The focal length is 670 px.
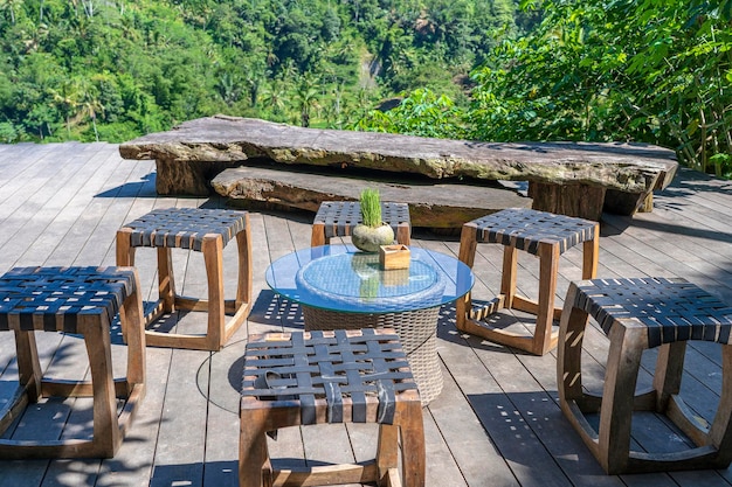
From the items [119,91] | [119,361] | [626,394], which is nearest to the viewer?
[626,394]

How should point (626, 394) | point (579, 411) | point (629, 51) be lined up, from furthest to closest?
point (629, 51) > point (579, 411) > point (626, 394)

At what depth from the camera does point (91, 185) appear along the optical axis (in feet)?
18.1

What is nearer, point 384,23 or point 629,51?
point 629,51

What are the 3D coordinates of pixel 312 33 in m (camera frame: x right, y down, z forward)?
(-4.97, -19.68, 62.47)

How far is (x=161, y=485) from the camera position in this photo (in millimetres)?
1808

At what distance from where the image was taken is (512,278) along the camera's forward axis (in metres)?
3.10

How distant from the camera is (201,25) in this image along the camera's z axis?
202 ft

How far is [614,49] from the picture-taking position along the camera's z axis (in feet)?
18.2

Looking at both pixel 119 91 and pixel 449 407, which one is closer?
pixel 449 407

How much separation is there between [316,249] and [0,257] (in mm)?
2085

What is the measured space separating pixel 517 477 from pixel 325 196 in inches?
107

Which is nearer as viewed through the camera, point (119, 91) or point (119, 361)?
point (119, 361)

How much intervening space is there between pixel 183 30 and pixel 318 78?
40.1 feet

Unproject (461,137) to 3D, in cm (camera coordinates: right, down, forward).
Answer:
(102, -114, 714)

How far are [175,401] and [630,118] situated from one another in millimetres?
5102

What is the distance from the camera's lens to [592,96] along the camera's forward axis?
620cm

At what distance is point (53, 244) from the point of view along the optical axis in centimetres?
395

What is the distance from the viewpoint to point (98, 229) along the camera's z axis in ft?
14.0

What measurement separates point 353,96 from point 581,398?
57160mm

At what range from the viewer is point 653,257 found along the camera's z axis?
12.8 feet

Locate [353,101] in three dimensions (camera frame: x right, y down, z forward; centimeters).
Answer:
(-102, -1188, 5566)

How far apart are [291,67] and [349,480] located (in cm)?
5957
